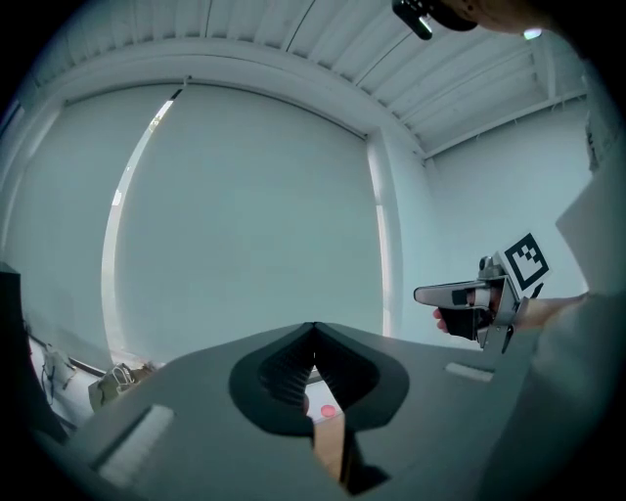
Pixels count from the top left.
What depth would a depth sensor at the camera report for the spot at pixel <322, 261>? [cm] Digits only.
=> 86.1
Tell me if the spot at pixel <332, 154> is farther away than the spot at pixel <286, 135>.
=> yes
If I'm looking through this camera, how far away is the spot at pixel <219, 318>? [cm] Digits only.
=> 60.0
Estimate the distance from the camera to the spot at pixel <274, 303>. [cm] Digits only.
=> 71.8
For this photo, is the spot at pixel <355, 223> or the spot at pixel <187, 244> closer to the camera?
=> spot at pixel <187, 244>
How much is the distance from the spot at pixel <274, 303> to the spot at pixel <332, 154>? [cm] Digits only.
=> 111.5
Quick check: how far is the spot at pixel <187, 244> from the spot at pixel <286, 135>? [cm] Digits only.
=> 91.6
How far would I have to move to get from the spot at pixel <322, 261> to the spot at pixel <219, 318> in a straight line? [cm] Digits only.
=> 62.1
